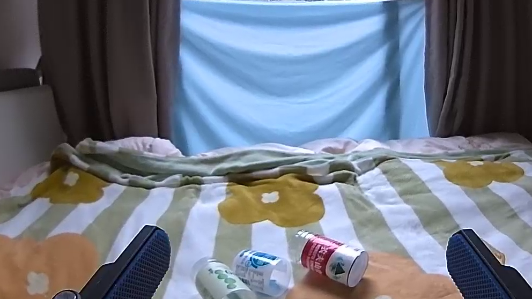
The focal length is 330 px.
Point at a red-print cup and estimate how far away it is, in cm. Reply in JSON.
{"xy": [333, 260], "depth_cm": 47.0}
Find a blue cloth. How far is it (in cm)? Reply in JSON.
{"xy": [300, 75], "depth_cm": 131.2}
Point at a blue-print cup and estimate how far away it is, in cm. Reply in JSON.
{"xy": [264, 271], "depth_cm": 44.1}
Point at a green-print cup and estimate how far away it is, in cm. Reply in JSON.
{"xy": [228, 292], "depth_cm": 37.6}
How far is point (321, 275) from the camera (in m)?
0.504
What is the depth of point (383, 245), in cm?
58.2
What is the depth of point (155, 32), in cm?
103.6
